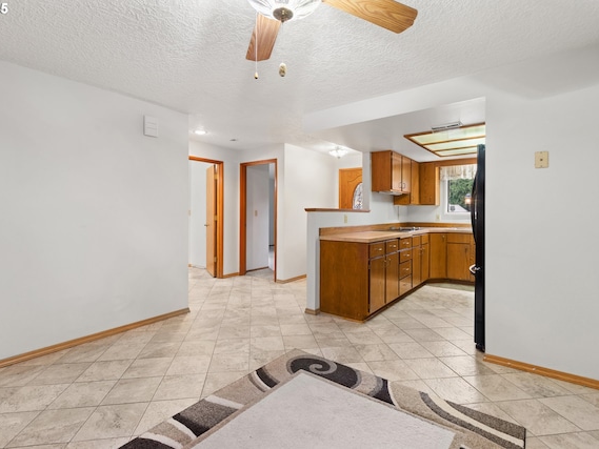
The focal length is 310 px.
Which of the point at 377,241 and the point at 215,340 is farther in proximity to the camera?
the point at 377,241

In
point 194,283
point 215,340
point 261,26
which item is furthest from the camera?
point 194,283

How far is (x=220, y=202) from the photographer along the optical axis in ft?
17.6

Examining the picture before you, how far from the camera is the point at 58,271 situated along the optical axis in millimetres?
2603

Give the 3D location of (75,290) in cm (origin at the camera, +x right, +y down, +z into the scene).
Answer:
(-198, 58, 271)

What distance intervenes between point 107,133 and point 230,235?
9.37 ft

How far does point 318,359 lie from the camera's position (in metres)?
2.44

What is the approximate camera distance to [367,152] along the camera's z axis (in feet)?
15.5

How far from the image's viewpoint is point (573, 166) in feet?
7.02

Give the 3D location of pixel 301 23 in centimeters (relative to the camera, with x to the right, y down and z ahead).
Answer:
(1, -123, 189)

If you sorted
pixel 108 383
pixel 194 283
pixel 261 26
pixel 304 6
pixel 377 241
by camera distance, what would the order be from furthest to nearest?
pixel 194 283, pixel 377 241, pixel 108 383, pixel 261 26, pixel 304 6

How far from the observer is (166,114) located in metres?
3.37

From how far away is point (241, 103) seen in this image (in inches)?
127

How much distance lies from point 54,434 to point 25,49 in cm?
250

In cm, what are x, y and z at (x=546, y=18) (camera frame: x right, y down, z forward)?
(146, -122, 183)

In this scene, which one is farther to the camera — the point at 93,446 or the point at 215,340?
the point at 215,340

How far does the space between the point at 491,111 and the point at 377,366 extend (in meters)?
2.17

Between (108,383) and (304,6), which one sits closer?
(304,6)

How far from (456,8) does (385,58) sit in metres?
0.60

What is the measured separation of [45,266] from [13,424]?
49.5 inches

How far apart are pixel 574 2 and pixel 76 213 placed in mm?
3780

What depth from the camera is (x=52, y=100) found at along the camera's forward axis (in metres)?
2.55

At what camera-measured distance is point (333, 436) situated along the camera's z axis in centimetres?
156
